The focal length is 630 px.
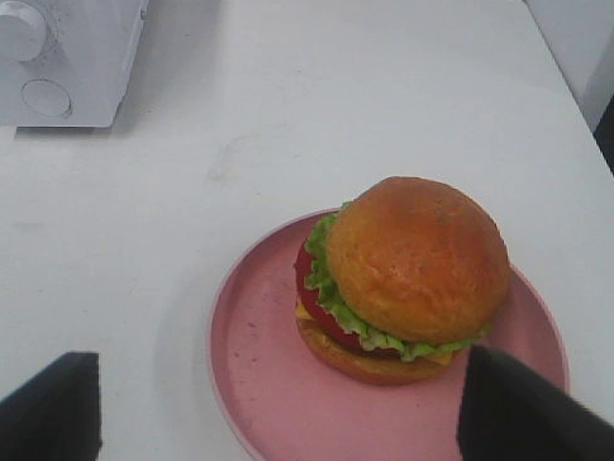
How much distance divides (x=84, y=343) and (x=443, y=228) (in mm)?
235

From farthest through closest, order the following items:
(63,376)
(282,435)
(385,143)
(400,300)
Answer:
1. (385,143)
2. (282,435)
3. (400,300)
4. (63,376)

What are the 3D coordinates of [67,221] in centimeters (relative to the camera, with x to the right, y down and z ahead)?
(-17.8, -0.7, 46.5)

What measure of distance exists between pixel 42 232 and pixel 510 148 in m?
0.378

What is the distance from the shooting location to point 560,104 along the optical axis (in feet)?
1.899

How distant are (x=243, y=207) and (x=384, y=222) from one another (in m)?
0.169

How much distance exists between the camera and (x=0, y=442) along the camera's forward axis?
3.22 inches

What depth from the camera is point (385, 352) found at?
1.129 ft

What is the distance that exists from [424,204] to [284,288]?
0.126m

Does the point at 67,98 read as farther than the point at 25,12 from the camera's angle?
Yes

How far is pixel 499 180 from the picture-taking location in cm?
51.1

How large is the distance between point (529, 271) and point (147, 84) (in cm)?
36.4

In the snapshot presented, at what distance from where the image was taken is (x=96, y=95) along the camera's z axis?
1.593 feet

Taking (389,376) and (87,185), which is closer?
(389,376)

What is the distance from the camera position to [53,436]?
0.095 metres

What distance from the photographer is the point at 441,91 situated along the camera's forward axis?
23.01 inches

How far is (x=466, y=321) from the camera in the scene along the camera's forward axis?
1.082 feet

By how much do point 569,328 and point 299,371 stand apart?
180 mm

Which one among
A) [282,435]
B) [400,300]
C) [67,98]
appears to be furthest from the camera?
[67,98]

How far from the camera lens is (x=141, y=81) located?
1.893 feet

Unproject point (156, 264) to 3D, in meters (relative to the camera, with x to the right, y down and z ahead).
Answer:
(-0.106, 0.024, 0.441)

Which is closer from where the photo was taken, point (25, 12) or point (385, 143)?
point (25, 12)

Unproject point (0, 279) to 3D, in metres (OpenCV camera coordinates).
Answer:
(-0.210, 0.033, 0.428)
